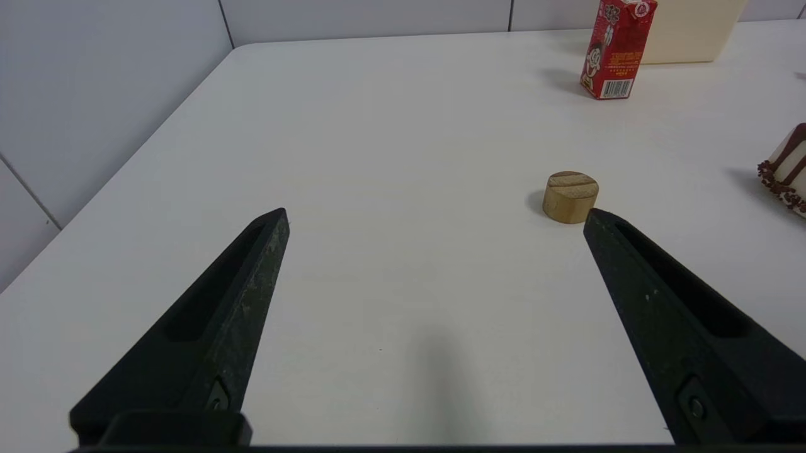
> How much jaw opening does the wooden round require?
3.1 centimetres or so.
